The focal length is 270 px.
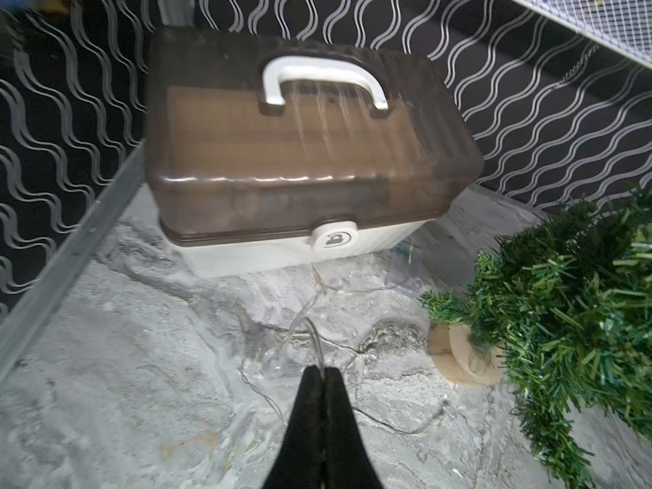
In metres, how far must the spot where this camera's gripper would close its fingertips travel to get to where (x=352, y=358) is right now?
0.305

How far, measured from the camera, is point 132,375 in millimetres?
317

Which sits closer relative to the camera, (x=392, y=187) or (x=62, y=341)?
(x=392, y=187)

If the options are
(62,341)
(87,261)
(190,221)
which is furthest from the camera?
(87,261)

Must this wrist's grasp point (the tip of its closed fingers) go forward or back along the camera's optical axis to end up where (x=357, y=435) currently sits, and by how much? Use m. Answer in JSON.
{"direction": "back", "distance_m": 0.031}

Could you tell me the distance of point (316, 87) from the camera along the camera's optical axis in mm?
259

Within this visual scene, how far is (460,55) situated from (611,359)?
1.378ft

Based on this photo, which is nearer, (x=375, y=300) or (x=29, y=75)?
(x=29, y=75)

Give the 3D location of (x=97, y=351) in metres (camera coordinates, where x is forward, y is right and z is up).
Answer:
(0.317, -0.261, -0.114)

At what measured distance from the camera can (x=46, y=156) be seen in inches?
11.16

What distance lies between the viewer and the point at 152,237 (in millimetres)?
379

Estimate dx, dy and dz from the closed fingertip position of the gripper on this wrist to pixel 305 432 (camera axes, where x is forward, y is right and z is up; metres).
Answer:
(-0.029, -0.005, 0.004)

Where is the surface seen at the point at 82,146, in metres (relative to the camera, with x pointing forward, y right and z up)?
(0.325, -0.294, 0.111)

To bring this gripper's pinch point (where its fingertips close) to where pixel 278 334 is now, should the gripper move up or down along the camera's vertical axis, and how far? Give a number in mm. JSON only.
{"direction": "down", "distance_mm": 66}

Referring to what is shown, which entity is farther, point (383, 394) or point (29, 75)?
point (383, 394)

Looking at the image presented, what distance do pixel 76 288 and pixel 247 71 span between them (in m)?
0.321

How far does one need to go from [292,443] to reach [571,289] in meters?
0.245

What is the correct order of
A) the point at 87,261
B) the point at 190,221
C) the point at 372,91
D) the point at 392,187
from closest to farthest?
1. the point at 190,221
2. the point at 392,187
3. the point at 372,91
4. the point at 87,261

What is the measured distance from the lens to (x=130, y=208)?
38.8 centimetres

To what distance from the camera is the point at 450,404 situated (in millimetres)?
394

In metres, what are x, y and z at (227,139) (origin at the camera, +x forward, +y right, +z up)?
(0.210, -0.077, 0.077)

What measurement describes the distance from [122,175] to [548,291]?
52.7 centimetres

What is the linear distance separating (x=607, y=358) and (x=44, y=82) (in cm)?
51.2

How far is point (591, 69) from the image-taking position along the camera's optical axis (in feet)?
1.308

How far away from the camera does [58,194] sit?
0.314m

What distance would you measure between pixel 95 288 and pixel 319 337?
0.287m

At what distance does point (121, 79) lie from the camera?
13.55 inches
